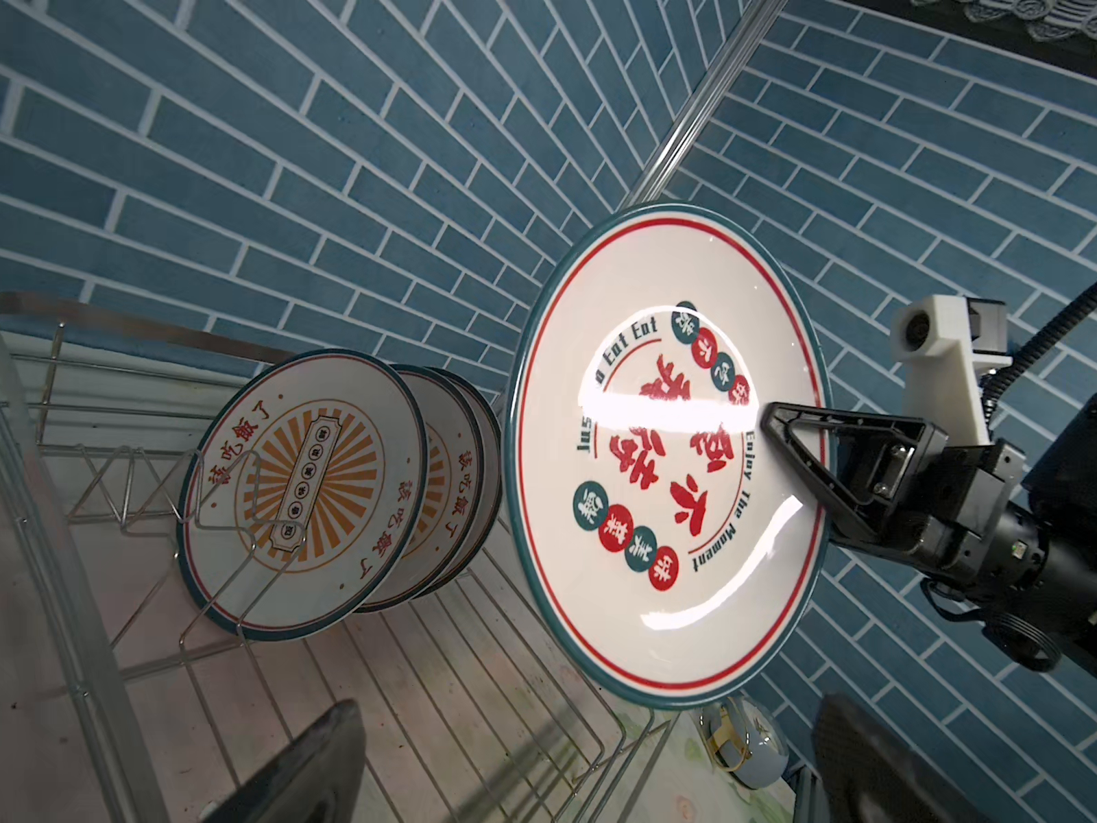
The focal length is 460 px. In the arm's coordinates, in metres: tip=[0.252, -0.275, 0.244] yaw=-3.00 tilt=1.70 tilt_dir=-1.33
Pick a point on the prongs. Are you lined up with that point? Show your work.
Prongs: at (232, 528)
Where the gripper would land if it went straight down: below the picture
Gap right in the picture ≈ -0.152 m
Gap up in the picture ≈ 0.208 m
Picture right, in the arm's axes = (cos(yaw), sin(yaw)) = (cos(-3.00), sin(-3.00)) = (-0.990, -0.141)
Picture up, in the arm's axes = (-sin(yaw), cos(yaw)) = (0.141, -0.990)
Move = gap right × picture right + gap up × picture up = -0.152 × (-0.990, -0.141) + 0.208 × (0.141, -0.990) = (0.180, -0.184) m
Target = tip + move = (0.252, -0.275) + (0.180, -0.184) = (0.432, -0.459) m
Length of the move = √(0.180² + (-0.184)²) = 0.257 m
Lined up (within 0.02 m)? 0.257 ≥ 0.02, so no
